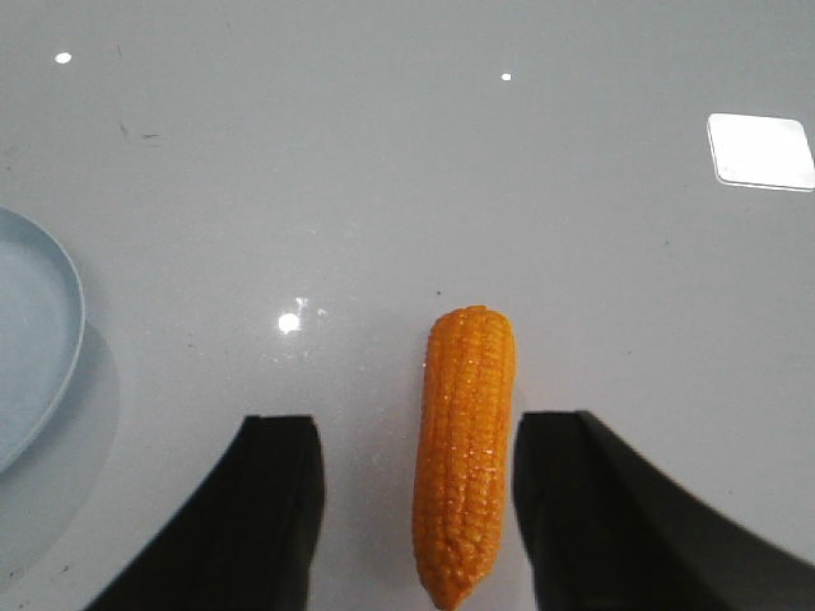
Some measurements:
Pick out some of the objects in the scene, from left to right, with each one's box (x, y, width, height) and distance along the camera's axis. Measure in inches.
light blue plate: [0, 207, 84, 264]; 14.3 in
white square: [708, 113, 107, 78]; 17.0 in

